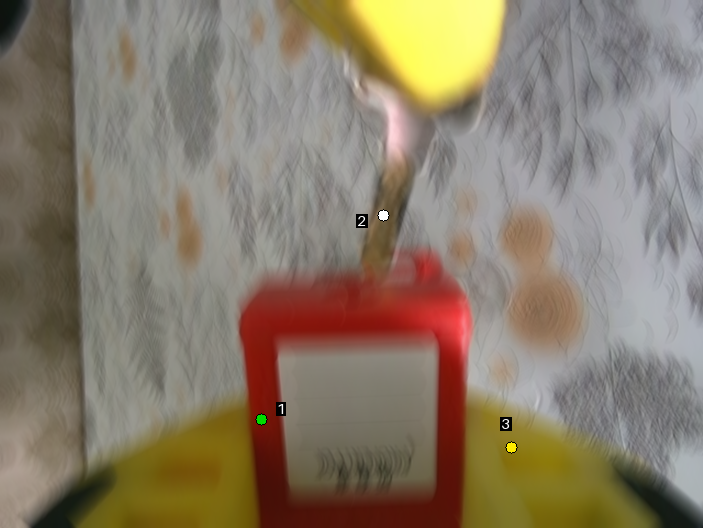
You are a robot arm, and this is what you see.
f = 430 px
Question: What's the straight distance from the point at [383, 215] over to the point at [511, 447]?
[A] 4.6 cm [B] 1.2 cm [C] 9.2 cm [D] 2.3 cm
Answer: A

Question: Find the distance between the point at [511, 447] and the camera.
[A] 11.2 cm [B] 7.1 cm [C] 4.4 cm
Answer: B

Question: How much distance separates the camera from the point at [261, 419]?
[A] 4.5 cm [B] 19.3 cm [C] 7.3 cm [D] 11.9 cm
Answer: C

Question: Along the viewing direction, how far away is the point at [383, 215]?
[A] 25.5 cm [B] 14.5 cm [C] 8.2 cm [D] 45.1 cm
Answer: C

